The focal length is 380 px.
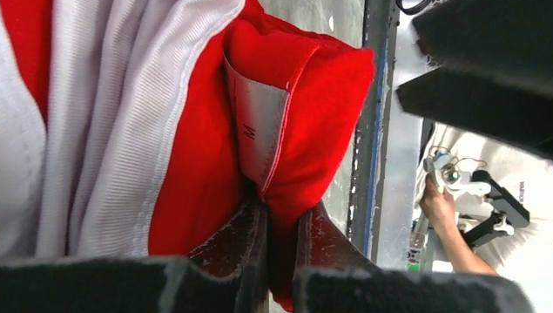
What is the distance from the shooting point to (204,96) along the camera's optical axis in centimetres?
9.6

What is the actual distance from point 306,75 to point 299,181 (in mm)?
30

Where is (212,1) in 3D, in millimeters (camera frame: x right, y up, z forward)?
(-13, 33, 79)

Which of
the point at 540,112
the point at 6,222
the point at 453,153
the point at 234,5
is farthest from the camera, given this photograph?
the point at 453,153

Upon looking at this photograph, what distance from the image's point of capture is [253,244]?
0.289ft

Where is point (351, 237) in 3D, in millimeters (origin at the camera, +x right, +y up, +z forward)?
(65, -70, 324)

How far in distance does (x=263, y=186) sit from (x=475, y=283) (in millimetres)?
80

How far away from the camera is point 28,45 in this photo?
60mm

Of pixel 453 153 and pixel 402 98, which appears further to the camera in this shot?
pixel 453 153

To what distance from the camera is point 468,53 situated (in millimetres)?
94

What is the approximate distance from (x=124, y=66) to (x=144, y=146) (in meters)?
0.01

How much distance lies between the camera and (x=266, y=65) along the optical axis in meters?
0.10

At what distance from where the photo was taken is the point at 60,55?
2.51 inches

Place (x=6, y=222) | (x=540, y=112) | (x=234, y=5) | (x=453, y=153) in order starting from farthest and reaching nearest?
(x=453, y=153) > (x=540, y=112) > (x=234, y=5) > (x=6, y=222)

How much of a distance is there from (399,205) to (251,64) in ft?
1.70

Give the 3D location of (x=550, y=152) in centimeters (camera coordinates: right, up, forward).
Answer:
(12.0, 0.2, 15.5)

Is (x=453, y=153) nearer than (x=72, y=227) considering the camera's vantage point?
No

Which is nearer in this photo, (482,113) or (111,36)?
(111,36)

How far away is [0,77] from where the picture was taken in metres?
0.06

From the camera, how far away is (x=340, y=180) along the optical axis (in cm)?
27.8

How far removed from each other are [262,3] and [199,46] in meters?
0.08

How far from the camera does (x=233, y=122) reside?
108mm

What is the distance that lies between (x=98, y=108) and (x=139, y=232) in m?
0.03
